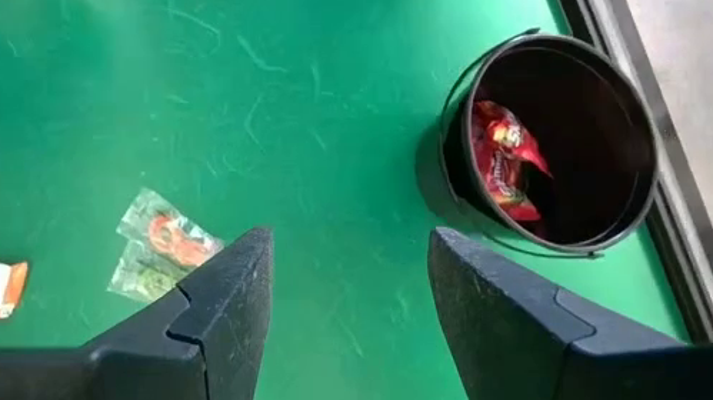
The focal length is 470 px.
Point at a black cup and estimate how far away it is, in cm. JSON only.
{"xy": [550, 149], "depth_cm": 39.0}
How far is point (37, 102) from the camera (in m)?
0.343
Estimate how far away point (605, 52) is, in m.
0.453
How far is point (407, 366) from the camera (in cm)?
36.8
